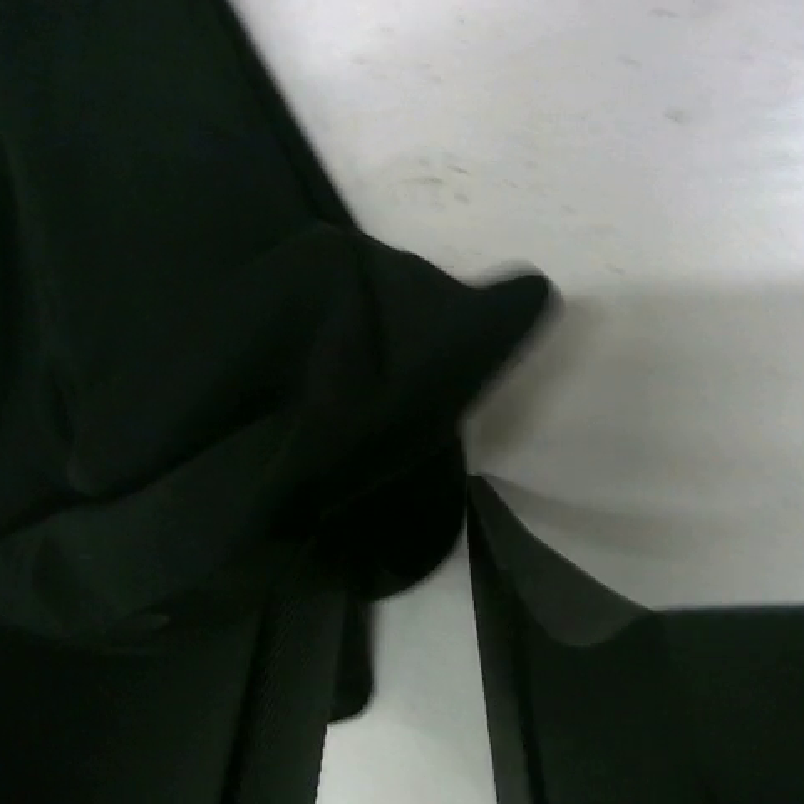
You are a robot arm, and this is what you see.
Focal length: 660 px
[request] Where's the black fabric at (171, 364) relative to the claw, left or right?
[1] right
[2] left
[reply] [2]
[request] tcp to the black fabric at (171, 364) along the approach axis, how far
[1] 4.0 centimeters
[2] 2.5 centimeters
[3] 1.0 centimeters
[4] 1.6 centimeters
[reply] [1]
